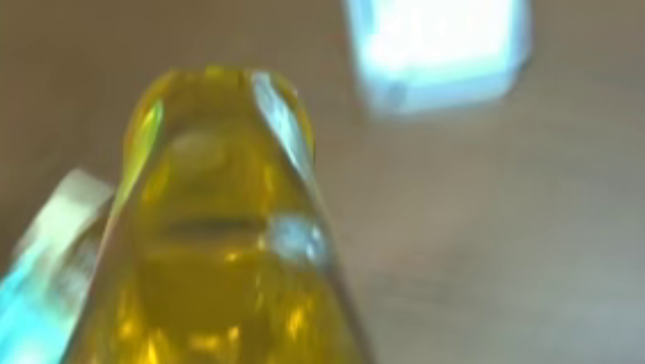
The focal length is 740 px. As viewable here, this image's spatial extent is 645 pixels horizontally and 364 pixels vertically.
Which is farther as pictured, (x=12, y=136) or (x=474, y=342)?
(x=12, y=136)

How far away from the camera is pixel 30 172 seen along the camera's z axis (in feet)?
1.84

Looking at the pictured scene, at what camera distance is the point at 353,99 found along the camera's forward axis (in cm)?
50.7

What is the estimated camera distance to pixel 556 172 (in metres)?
0.46

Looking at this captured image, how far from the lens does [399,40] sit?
0.45 metres

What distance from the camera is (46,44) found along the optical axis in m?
0.59

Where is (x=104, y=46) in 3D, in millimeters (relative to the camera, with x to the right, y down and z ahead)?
(-176, -109, 577)

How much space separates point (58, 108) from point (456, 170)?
0.31 metres

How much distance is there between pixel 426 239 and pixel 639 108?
14.6 centimetres

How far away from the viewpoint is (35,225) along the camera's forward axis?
1.785 feet

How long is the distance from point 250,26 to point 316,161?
122 mm

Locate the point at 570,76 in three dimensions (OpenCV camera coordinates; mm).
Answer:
(151, -66, 475)

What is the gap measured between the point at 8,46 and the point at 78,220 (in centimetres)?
20.3

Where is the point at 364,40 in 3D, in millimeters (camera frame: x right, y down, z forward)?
(25, -90, 471)

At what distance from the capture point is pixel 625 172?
451 millimetres

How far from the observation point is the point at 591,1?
486 mm

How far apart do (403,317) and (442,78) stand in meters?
0.15

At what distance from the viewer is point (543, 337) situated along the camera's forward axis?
17.16 inches

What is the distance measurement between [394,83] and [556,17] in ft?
0.36
